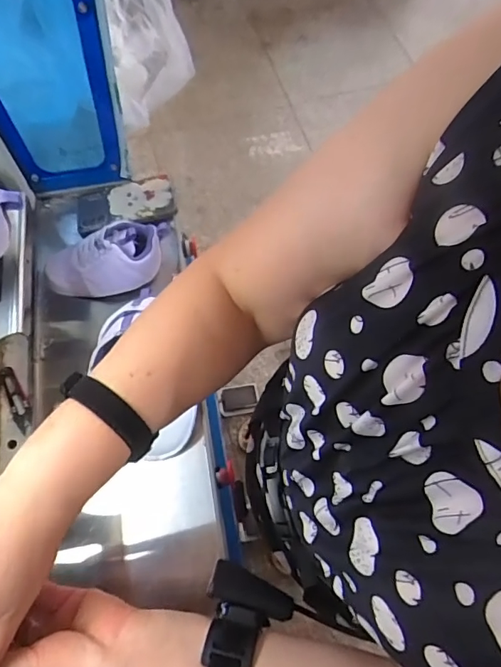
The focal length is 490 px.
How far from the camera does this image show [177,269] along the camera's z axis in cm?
80.3

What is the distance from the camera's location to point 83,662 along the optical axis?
1.110ft

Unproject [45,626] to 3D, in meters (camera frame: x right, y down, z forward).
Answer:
(-0.167, 0.239, 0.396)

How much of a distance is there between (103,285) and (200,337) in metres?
0.407

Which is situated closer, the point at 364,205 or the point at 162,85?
the point at 364,205

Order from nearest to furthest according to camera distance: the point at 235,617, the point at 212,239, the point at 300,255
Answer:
the point at 300,255, the point at 235,617, the point at 212,239

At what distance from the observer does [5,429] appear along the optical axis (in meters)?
0.656

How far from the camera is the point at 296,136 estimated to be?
1946 millimetres

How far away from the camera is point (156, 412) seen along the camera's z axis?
36.6cm

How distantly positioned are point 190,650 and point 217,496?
0.300m

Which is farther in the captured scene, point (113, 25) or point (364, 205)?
point (113, 25)

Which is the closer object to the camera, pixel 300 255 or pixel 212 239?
pixel 300 255

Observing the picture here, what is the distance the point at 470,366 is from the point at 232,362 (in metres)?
0.201

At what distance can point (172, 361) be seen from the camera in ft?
1.205

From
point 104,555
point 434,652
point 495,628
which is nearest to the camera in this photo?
point 495,628

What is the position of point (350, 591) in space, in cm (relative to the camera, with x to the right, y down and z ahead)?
(6.5, 16.7, 31.4)

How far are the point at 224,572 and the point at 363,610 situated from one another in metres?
0.143

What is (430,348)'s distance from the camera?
23.9 cm

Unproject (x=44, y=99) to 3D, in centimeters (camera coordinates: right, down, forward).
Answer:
(-34.8, -39.7, 82.2)

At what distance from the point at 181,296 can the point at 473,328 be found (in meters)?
0.220

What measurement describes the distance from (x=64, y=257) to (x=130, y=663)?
581 mm

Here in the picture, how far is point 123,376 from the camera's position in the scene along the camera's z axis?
357 mm

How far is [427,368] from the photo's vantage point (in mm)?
241
